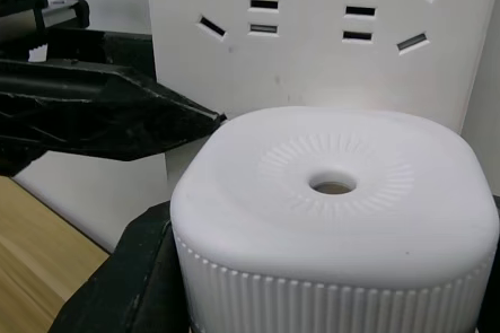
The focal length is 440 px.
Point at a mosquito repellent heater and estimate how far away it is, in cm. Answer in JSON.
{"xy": [336, 229], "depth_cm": 6.8}
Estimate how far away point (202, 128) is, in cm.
12.2
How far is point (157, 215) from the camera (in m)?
0.085
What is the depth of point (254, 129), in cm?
9.8
